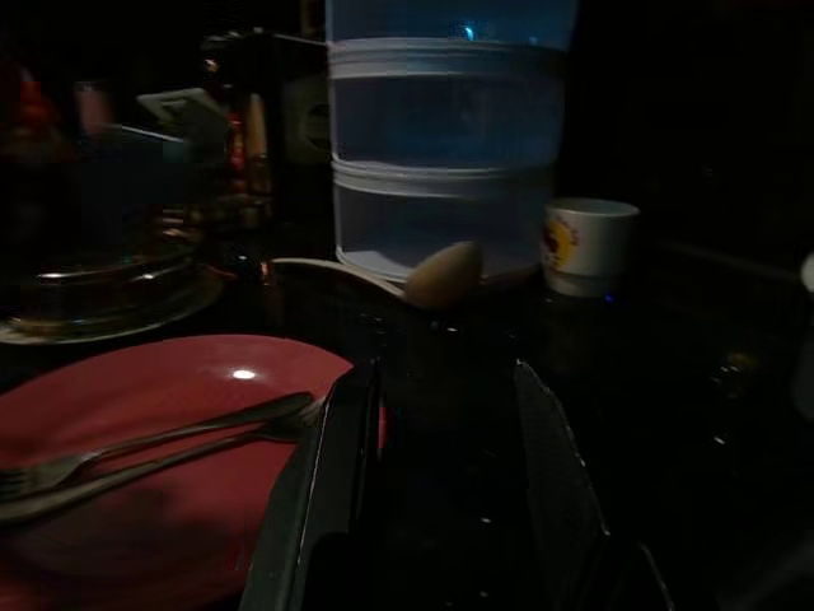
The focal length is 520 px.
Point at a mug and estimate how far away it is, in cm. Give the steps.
Location: (585, 243)
Edge pixels: (543, 243), (627, 252)
Size in pixels = sqrt((627 - 543)**2 + (252 - 243)**2) = 84 px
Physical size ~ 7.7 cm
Distance from the camera = focal length * physical size / size in pixels = 520 * 7.7 / 84 = 47.7 cm
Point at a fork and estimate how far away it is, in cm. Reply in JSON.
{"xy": [43, 475], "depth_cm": 25.3}
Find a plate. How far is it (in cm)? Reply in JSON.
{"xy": [167, 447], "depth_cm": 28.1}
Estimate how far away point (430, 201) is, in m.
0.50
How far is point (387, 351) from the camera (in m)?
0.39
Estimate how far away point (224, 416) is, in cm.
30.1
